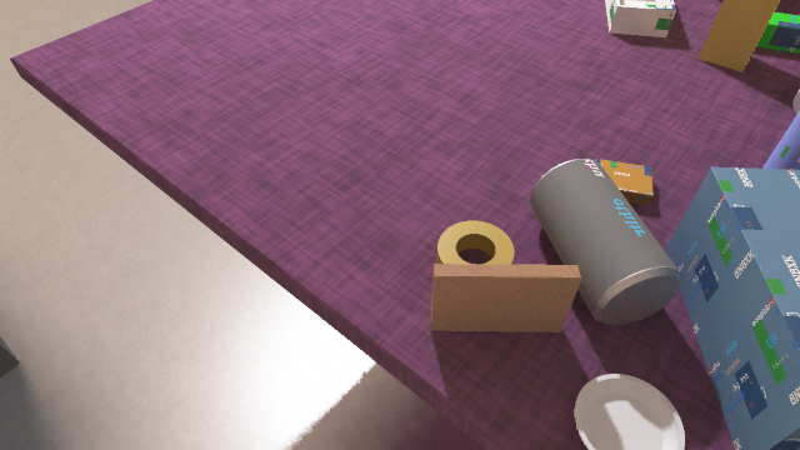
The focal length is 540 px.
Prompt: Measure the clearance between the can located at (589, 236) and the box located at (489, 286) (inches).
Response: 0.5

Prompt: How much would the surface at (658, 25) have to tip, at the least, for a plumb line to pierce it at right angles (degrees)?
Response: 90

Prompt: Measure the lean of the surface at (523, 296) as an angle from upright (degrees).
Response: 0

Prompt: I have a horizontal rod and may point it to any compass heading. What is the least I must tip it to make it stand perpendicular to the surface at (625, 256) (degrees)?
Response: 71

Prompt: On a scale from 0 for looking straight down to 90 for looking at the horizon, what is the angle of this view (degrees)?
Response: 42

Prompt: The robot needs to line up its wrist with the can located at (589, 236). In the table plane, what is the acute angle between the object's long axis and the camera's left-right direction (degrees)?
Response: 77

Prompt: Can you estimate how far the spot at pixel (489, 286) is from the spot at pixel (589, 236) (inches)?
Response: 3.5

